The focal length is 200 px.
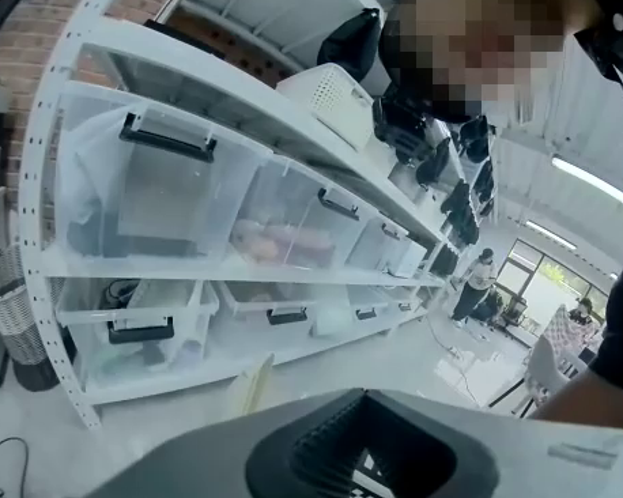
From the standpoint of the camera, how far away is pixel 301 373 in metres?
1.002

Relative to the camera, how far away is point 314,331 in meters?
1.020

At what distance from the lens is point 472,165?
122.8 cm

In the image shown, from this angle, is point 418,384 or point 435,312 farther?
point 435,312

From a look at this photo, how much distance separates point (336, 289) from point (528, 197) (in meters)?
4.292

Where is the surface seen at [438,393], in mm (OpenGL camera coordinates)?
(880, -1033, -1049)

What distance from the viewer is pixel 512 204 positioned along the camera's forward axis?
9.541 feet

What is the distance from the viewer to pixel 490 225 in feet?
13.344

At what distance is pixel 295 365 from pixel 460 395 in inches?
51.93

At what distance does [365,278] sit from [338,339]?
456mm

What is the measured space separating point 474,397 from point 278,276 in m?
1.800

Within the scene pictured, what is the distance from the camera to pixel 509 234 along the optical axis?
3710 millimetres

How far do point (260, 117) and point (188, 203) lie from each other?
0.262m

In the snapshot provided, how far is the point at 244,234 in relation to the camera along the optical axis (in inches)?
22.91

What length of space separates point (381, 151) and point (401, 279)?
869mm

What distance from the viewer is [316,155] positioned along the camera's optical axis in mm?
666

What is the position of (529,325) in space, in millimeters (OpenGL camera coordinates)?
(5409, -1731, -3086)

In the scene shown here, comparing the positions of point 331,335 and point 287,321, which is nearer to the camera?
point 287,321

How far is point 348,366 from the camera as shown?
1.139m

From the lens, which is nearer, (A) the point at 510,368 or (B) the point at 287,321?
(B) the point at 287,321

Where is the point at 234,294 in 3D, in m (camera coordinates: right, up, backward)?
(-0.249, -0.138, -0.651)

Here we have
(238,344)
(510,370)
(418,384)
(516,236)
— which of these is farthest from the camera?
(516,236)

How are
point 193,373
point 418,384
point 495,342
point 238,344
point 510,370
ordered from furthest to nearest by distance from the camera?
point 495,342, point 510,370, point 418,384, point 238,344, point 193,373
